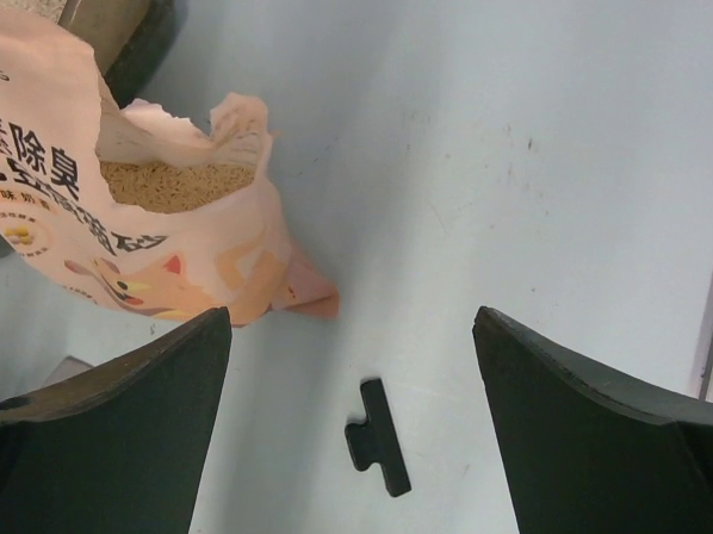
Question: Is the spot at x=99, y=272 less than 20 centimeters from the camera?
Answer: No

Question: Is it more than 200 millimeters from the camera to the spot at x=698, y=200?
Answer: Yes

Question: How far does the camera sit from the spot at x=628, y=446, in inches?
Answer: 2.6 inches

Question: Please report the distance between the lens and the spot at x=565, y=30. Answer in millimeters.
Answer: 408 millimeters

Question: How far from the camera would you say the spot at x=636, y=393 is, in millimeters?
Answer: 79 millimeters

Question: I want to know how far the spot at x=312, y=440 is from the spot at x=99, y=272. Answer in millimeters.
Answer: 231 millimeters

